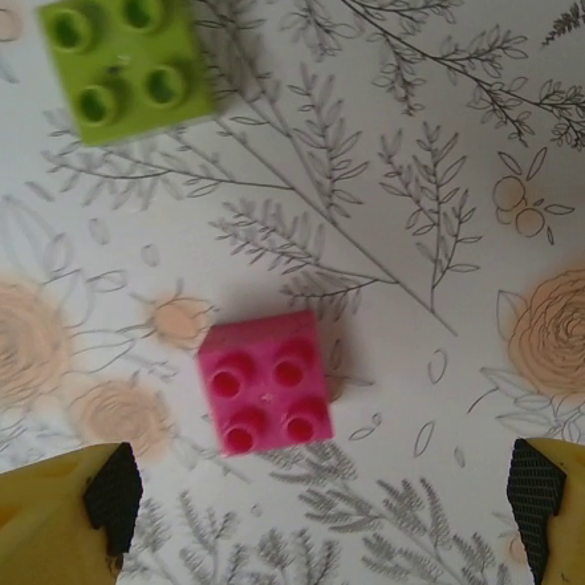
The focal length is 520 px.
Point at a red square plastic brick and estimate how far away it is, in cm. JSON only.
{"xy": [263, 372], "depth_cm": 13.4}
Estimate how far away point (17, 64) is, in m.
0.13
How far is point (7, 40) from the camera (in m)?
0.13
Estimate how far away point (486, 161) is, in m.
0.14
